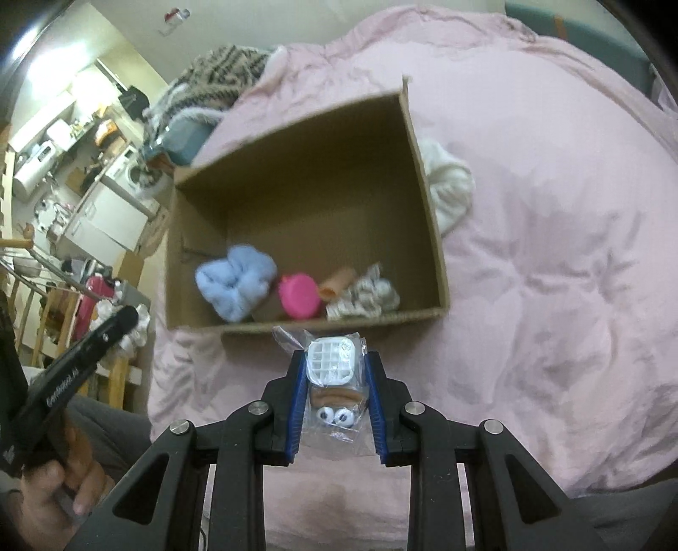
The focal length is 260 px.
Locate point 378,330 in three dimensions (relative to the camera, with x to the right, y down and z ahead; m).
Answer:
(0.038, 0.035, 0.241)

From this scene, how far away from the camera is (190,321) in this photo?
27.7cm

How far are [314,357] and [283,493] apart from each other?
17.6 cm

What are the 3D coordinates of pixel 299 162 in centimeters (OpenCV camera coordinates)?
(-4.2, -14.7, 26.4)

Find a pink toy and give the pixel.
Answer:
(299, 295)

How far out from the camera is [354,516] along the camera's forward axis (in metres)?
0.148

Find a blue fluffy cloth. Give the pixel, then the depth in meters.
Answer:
(235, 282), 0.284 meters

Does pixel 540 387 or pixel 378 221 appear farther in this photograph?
pixel 378 221

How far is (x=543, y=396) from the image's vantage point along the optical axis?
0.149 meters

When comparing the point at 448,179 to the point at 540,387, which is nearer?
the point at 540,387

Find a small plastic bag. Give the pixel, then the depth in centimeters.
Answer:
(335, 382), 9.8 centimeters

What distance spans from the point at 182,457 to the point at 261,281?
0.226 meters

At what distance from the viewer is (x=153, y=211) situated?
7.429 feet

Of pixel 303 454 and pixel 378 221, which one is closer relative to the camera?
pixel 303 454

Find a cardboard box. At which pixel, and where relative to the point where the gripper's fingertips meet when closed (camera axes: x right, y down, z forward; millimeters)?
(428, 204), offset (59, -95, 28)

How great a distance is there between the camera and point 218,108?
58.0 centimetres

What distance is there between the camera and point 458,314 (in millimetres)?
215

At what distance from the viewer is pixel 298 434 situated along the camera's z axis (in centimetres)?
7.8

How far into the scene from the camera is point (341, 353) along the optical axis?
106mm

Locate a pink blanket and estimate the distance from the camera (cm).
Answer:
(551,254), 19.9 cm

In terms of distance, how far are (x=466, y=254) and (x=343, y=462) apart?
229mm

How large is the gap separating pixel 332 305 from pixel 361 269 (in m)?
0.060

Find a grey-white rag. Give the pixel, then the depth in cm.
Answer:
(367, 297), 21.3 cm
